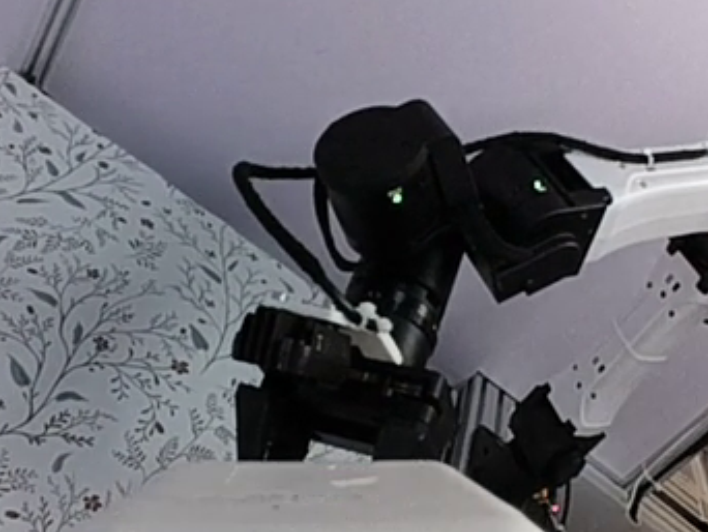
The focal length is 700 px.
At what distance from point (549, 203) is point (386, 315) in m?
0.111

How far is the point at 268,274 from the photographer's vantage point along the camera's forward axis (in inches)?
32.17

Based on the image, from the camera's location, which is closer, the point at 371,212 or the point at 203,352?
the point at 371,212

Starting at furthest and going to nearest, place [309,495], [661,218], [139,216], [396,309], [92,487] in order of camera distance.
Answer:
[139,216] > [92,487] > [661,218] > [396,309] > [309,495]

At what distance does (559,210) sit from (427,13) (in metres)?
0.471

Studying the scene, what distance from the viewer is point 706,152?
450 millimetres

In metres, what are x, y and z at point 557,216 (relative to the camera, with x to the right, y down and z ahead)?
(0.112, -0.027, 0.378)

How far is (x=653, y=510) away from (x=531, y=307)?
1.215 feet

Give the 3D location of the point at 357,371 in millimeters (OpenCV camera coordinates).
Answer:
(2, 51, 338)

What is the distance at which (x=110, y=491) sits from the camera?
0.473 meters

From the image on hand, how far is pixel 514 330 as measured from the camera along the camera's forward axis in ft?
2.966

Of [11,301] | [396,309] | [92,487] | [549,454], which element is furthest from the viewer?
[549,454]

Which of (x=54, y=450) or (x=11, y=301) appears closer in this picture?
(x=54, y=450)

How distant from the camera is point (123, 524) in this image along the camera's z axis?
0.210 feet

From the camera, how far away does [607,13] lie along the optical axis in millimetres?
725

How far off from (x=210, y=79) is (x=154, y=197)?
0.173m

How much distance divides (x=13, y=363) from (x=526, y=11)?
63.4cm

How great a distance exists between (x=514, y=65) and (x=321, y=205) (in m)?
0.491

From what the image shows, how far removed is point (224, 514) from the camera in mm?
69

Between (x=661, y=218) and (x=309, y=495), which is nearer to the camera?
(x=309, y=495)

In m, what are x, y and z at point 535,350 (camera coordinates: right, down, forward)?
(0.240, 0.111, 0.909)

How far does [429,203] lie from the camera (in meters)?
0.352

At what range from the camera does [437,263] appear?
0.385 metres
